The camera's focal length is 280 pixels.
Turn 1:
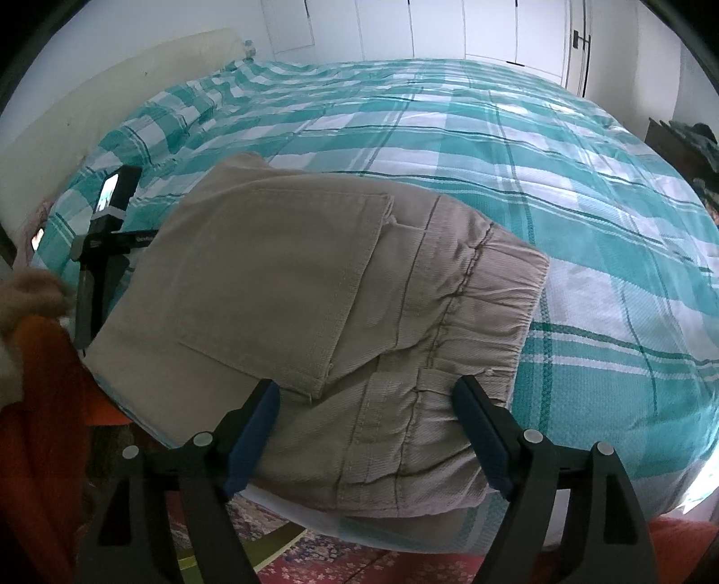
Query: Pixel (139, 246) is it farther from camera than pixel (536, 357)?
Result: yes
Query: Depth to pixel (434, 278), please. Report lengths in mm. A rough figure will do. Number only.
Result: 130
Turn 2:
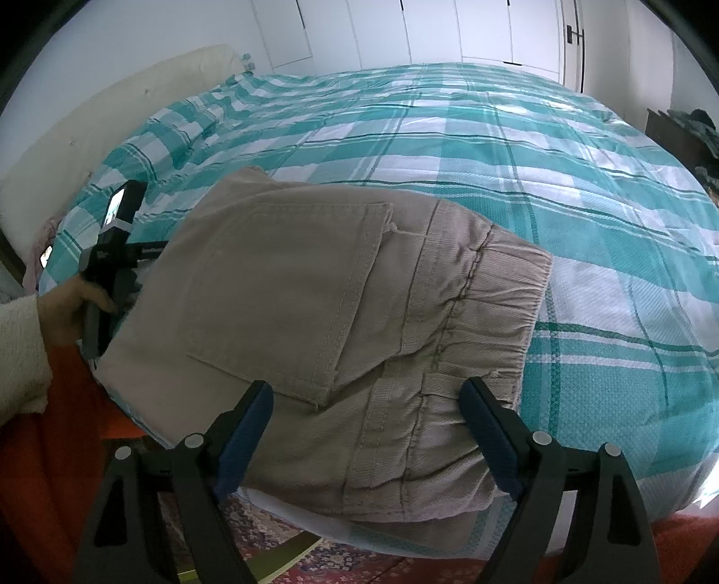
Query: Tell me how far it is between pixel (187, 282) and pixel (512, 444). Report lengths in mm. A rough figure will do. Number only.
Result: 206
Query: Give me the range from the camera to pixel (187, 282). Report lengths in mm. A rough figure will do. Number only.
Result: 167
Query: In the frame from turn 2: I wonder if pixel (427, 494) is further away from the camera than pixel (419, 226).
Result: no
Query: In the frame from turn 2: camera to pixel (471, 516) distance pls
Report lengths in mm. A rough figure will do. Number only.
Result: 90
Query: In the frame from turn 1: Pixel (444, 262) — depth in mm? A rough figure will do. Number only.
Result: 133
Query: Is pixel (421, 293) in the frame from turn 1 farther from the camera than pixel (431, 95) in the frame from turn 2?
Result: no
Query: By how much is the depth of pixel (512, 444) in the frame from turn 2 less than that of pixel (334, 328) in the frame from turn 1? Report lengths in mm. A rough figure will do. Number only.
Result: 61
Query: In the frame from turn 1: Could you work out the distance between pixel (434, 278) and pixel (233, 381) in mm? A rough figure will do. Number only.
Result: 111
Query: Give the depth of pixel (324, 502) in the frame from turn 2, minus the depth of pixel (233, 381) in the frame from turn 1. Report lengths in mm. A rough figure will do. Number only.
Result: -27
